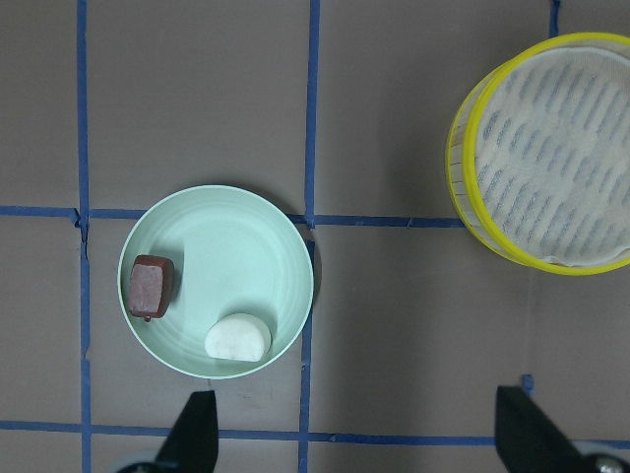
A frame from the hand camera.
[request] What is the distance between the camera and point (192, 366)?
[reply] 48.8 centimeters.
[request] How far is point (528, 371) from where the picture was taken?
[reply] 51.8 centimeters.
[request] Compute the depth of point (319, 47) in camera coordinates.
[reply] 47.3 centimeters.
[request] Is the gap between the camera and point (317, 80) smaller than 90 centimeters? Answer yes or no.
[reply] Yes.
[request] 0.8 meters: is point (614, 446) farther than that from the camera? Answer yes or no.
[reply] No.
